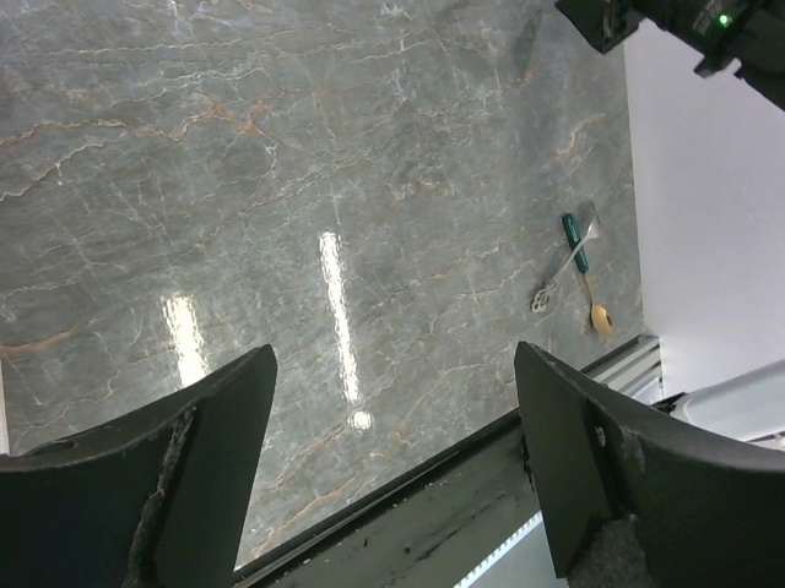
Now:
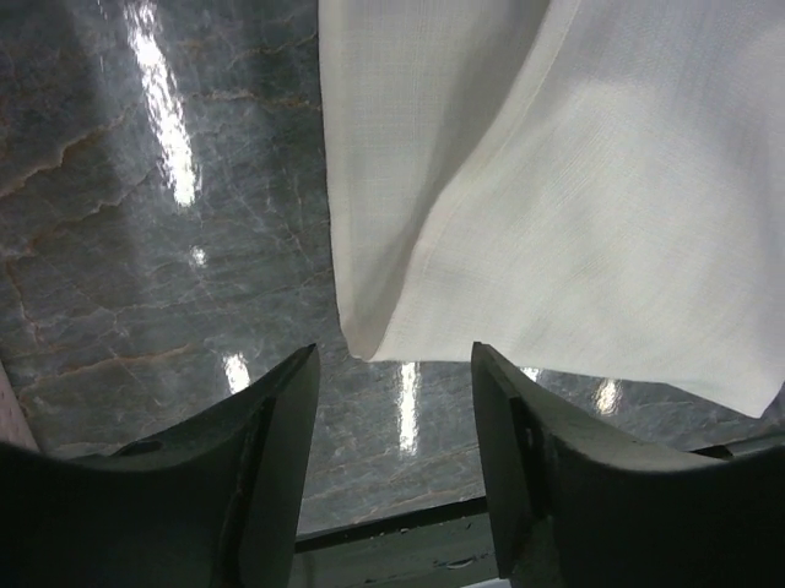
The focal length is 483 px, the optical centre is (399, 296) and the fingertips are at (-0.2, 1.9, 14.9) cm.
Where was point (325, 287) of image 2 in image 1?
[189, 266]
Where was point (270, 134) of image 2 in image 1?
[138, 149]
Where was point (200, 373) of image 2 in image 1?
[84, 360]
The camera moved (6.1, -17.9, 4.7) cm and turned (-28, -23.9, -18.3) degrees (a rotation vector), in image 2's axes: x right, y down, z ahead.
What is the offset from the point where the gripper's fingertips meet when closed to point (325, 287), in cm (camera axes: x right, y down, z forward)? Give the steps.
In image 1: (189, 266)
Lens distortion: small
With the camera's turn undone = (189, 266) rotated by (28, 23.9, 18.3) degrees = (448, -28)
Parallax in y = -28 - 287 = -315 px
Pixels from centre = -28 - 296 = -324 px
Depth = (focal length · move down - pixels from centre · move ahead) / parallax = (483 · (-17.9) - (-324) · 4.7) / (-315) = (-8645.7 - (-1522.8)) / (-315) = -7122.9 / (-315) = 22.6 cm
Right of the camera = (x - centre x) · depth / focal length = (325 - 399) · 22.6 / 483 = -3.5 cm
Down from the camera = (y - centre y) · depth / focal length = (287 - 296) · 22.6 / 483 = -0.4 cm
From the fingertips = (right, down, depth) - fingertips = (-3.5, -0.4, 22.6) - (-0.2, 1.9, 14.9) = (-3.3, -2.3, 7.7) cm
Would the fingertips close on that exact spot? no
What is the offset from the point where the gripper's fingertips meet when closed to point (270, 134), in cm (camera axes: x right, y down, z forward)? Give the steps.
In image 1: (138, 149)
Lens distortion: small
With the camera's turn undone = (138, 149) rotated by (28, 23.9, 18.3) degrees = (427, -209)
Parallax in y = -209 - 134 = -343 px
Pixels from centre = -209 - 296 = -505 px
Depth = (focal length · move down - pixels from centre · move ahead) / parallax = (483 · (-17.9) - (-505) · 4.7) / (-343) = (-8645.7 - (-2373.5)) / (-343) = -6272.2 / (-343) = 18.3 cm
Right of the camera = (x - centre x) · depth / focal length = (270 - 399) · 18.3 / 483 = -4.9 cm
Down from the camera = (y - centre y) · depth / focal length = (134 - 296) · 18.3 / 483 = -6.1 cm
From the fingertips = (right, down, depth) - fingertips = (-4.9, -6.1, 18.3) - (-0.2, 1.9, 14.9) = (-4.7, -8.0, 3.4) cm
Would the fingertips close on that exact spot? no
